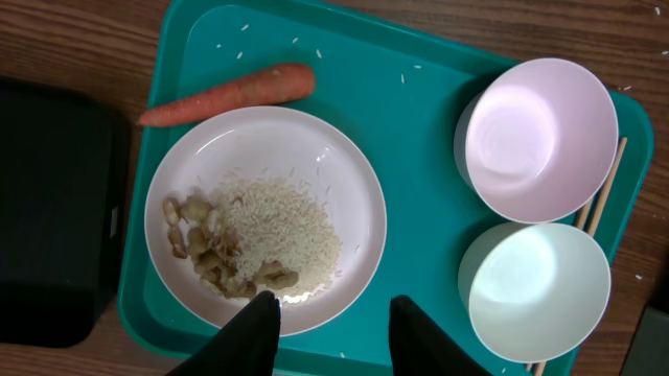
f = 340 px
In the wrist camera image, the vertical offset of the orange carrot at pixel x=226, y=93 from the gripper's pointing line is 2.8 centimeters up.
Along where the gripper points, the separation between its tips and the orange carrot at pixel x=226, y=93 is 17.1 centimeters.
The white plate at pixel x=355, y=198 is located 18.6 centimeters from the end effector's fingertips.
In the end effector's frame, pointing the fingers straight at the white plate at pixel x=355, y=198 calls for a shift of 1.7 centimeters right and 5.7 centimeters down.
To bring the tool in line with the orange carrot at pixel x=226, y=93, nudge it left.
